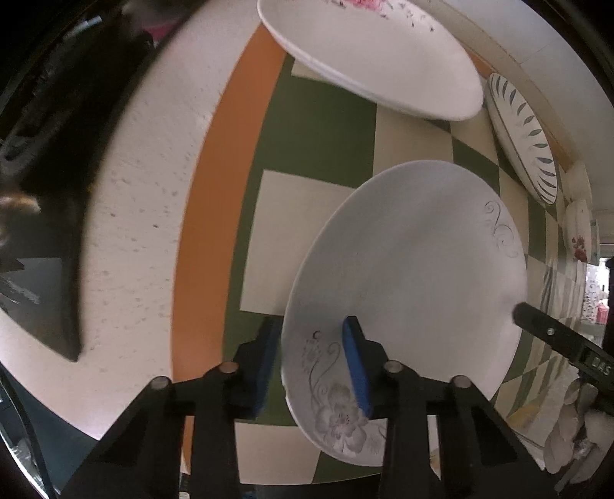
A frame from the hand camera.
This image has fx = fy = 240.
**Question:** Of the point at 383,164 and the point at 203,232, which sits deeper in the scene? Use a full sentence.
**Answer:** Seen from the camera, of the point at 383,164 and the point at 203,232 the further one is the point at 383,164.

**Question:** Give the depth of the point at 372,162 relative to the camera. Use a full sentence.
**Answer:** Looking through the camera, the point at 372,162 is about 4.7 in away.

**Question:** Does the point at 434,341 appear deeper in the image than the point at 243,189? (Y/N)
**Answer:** Y

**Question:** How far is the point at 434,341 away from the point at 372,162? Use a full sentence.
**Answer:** The actual distance between the point at 434,341 and the point at 372,162 is close to 4.5 in.

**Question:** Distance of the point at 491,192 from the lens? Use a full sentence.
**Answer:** The estimated depth of the point at 491,192 from the camera is 4.3 in.

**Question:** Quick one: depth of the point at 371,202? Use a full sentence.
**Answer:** Relative to the camera, the point at 371,202 sits at a depth of 3.7 in.

